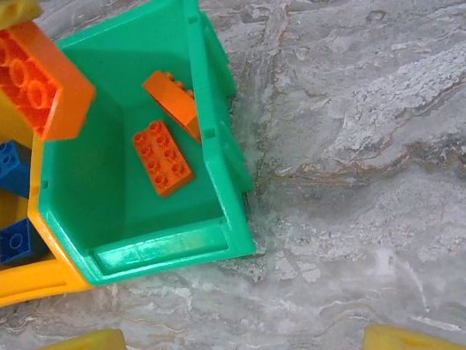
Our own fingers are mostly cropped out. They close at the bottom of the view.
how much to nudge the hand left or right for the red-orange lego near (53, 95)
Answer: My estimate is 8.6 cm to the left.
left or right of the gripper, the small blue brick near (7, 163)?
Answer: left
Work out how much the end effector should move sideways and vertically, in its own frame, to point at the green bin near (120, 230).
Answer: It's 9.5 cm to the left and 5.6 cm down in the gripper's frame.
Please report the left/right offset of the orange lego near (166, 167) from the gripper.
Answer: It comes to 5.8 cm to the left.
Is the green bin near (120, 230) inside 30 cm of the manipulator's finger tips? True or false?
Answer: True.
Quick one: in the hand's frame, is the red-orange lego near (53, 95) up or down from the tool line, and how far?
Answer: I'd say 5.4 cm up.
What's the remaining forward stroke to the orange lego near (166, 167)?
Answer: Around 19.4 cm to go.
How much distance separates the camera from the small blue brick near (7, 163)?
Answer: Estimated at 28.8 cm.
